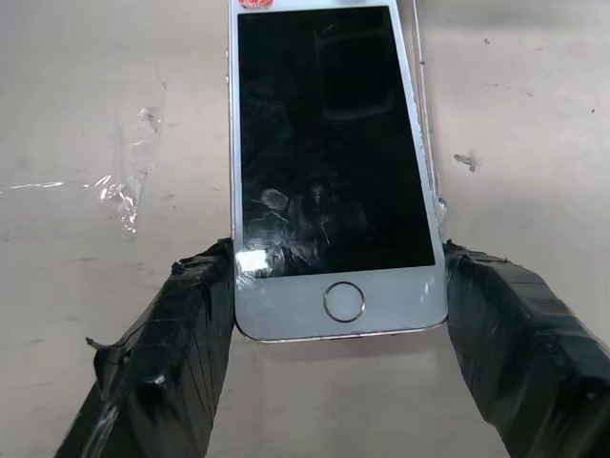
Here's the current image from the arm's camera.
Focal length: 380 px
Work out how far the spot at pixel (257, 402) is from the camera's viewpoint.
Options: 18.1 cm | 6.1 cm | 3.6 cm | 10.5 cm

10.5 cm

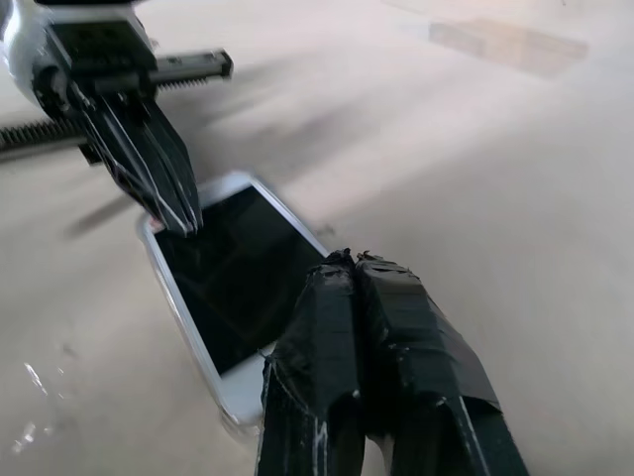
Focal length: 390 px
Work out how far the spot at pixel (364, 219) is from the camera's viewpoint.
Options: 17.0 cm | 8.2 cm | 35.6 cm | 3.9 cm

17.0 cm

